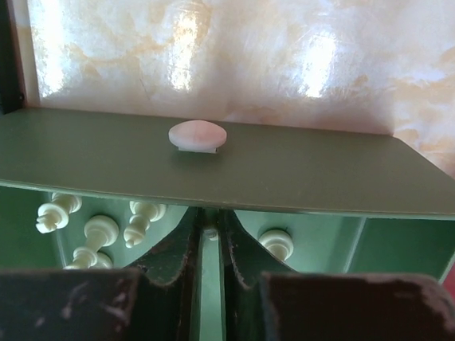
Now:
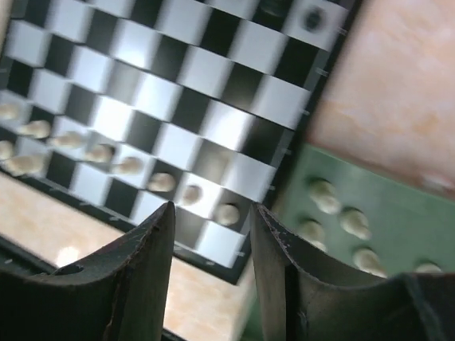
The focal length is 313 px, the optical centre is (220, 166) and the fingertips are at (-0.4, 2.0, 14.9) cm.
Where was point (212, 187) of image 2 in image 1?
out of view
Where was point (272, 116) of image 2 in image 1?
out of view
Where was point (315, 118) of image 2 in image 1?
[21, 63]
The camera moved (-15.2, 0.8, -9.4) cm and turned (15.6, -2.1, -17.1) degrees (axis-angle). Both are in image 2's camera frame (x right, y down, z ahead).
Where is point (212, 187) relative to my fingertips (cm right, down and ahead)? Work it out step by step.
Same point in image 1: out of view, so can't triangulate
Depth: about 26.1 cm
Right of the camera = (x - centre x) * depth / focal length = (212 - 220) * 26.1 / 313 = -0.7 cm
Down from the camera = (y - centre y) * depth / focal length = (187 - 166) * 26.1 / 313 = 1.8 cm
Offset = (right, down, depth) - fingertips = (-0.7, 1.8, 26.1) - (-0.4, 2.0, 14.9) = (-0.3, -0.2, 11.2) cm
If I closed now, would that point be between the fingertips? no
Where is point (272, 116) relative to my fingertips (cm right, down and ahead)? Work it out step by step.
Same point in image 1: out of view, so can't triangulate
Depth: about 24.4 cm
Right of the camera = (x - centre x) * depth / focal length = (272 - 220) * 24.4 / 313 = 4.1 cm
Down from the camera = (y - centre y) * depth / focal length = (116 - 166) * 24.4 / 313 = -3.9 cm
Offset = (right, down, depth) - fingertips = (4.1, -3.9, 24.4) - (-0.4, 2.0, 14.9) = (4.5, -5.9, 9.5) cm
If I closed now, would that point be between the fingertips? no
